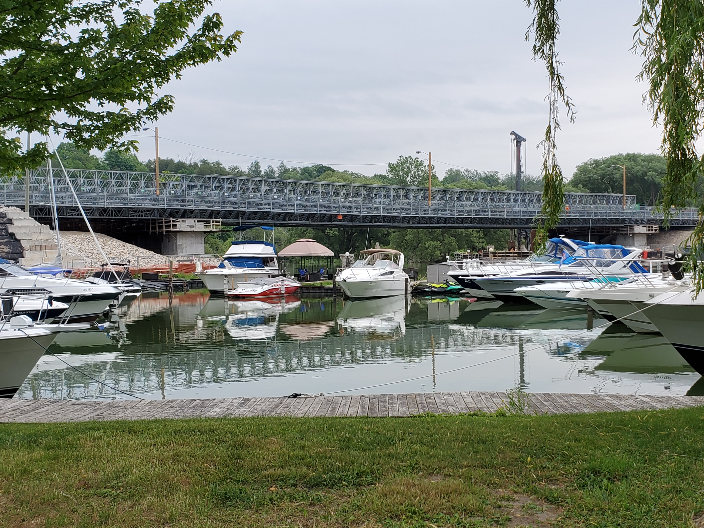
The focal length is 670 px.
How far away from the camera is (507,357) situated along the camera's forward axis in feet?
56.7

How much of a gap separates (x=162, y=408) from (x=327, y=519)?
5.51 meters

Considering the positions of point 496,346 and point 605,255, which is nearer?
point 496,346

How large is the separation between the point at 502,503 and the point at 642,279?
2035 centimetres

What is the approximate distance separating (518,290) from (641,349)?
36.7ft

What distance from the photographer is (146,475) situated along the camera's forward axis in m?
5.28

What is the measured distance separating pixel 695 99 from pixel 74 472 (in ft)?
21.6

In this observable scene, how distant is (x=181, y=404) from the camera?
966cm

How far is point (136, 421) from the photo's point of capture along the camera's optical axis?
7.85 meters

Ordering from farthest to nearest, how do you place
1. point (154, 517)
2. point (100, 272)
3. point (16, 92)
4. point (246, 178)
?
point (246, 178) → point (100, 272) → point (16, 92) → point (154, 517)

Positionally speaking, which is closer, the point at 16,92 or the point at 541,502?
the point at 541,502

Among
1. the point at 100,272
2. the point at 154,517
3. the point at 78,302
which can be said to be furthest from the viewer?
the point at 100,272

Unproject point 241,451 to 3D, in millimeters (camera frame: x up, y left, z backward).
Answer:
(-1639, 964, -5948)

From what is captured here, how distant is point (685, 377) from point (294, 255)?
133 ft

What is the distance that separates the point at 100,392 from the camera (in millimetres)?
14351

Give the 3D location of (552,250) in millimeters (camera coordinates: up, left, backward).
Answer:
(761, -11593, -38305)

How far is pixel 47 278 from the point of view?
2546cm

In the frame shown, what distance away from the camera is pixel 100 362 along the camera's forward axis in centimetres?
1863

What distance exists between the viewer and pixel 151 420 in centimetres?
823

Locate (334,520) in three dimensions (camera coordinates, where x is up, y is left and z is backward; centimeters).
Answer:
(-168, 11, -440)

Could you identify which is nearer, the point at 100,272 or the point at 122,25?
the point at 122,25

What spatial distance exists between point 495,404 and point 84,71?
247 inches

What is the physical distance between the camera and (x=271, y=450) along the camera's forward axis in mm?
5964
